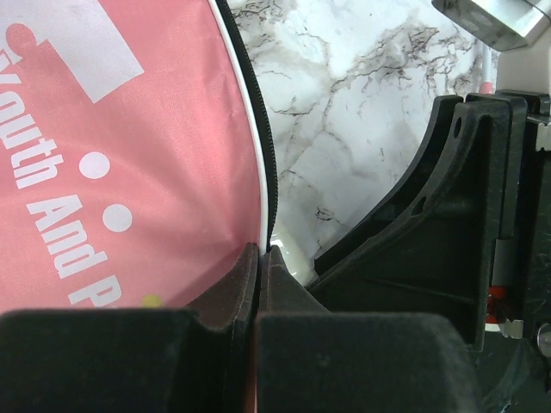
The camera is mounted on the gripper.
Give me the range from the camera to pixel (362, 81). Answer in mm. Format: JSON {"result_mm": 247}
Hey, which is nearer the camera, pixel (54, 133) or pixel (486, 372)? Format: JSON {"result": "pixel (54, 133)"}
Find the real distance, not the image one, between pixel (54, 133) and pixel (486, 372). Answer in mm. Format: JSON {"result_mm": 344}
